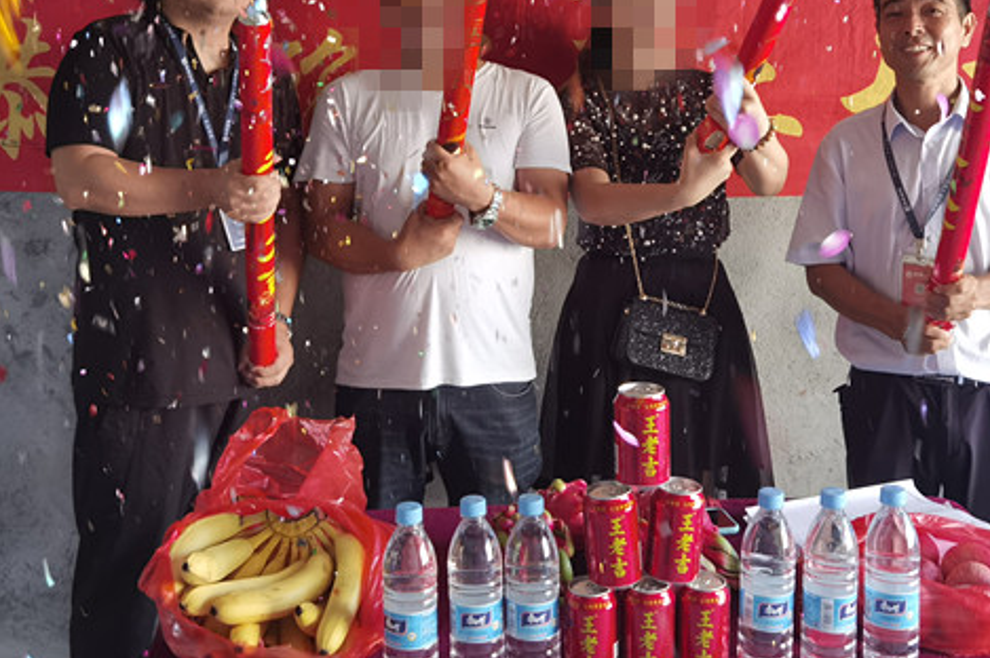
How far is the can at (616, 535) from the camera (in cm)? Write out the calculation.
Edges: (606, 480), (614, 589)
Actual size ≈ 13.0 cm
Size in the image = √((614 - 606)² + (589 - 480)²) = 109 px
Focal length ≈ 1320 px
Depth = focal length × actual size / size in the image = 1320 × 13.0 / 109 = 157.4 cm
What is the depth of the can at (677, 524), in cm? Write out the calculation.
Edges: (680, 477), (674, 584)
Actual size ≈ 13.7 cm
Size in the image = √((680 - 674)² + (584 - 477)²) = 107 px
Depth = focal length × actual size / size in the image = 1320 × 13.7 / 107 = 169.0 cm
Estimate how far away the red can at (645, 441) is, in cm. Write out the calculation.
Edges: (642, 381), (642, 487)
Actual size ≈ 12.4 cm
Size in the image = 487 - 381 = 106 px
Depth = focal length × actual size / size in the image = 1320 × 12.4 / 106 = 154.4 cm
